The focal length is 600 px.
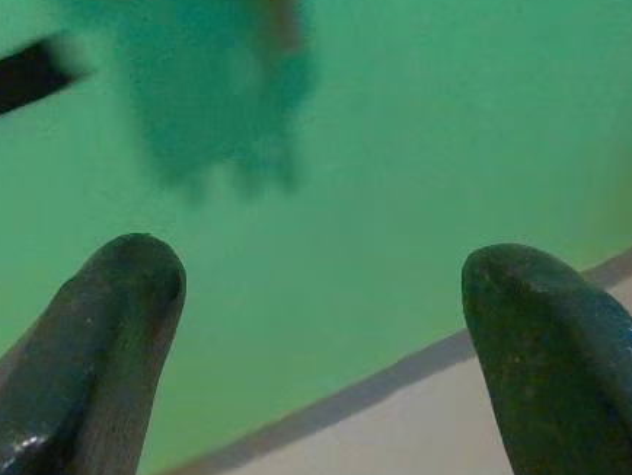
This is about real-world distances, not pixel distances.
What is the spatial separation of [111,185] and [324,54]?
0.085 metres

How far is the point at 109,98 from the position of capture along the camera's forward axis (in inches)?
6.91

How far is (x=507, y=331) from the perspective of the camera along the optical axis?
8.8cm

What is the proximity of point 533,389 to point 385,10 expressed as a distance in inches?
6.28

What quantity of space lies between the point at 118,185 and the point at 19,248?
0.038 metres

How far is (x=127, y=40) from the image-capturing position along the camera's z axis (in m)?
0.169

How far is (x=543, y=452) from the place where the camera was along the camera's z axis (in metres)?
0.080

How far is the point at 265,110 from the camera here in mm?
202

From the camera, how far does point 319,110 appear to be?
0.212 meters

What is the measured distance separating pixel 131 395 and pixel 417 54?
181 mm

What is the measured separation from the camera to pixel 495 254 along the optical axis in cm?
9.6

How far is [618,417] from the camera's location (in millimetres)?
64

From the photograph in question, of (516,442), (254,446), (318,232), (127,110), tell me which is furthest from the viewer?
(254,446)

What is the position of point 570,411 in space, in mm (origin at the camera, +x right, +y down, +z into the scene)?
(30, 21, 73)

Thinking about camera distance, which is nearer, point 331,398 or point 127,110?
point 127,110

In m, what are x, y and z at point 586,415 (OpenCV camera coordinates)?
(0.030, 0.020, 0.069)

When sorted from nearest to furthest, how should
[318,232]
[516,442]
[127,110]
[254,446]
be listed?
[516,442] → [127,110] → [318,232] → [254,446]

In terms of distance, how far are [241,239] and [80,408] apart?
164 mm

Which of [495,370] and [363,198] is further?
[363,198]

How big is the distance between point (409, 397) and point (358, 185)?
0.519 feet

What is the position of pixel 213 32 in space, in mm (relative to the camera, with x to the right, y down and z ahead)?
(-32, -63, 179)

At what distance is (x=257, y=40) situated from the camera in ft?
0.614
